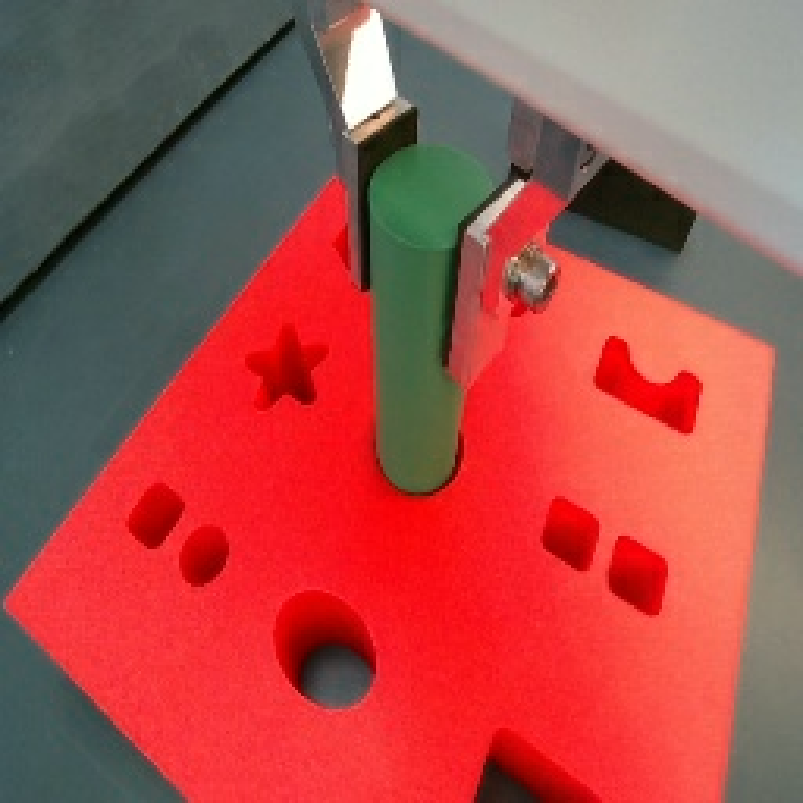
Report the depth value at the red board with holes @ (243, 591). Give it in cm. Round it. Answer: 17 centimeters
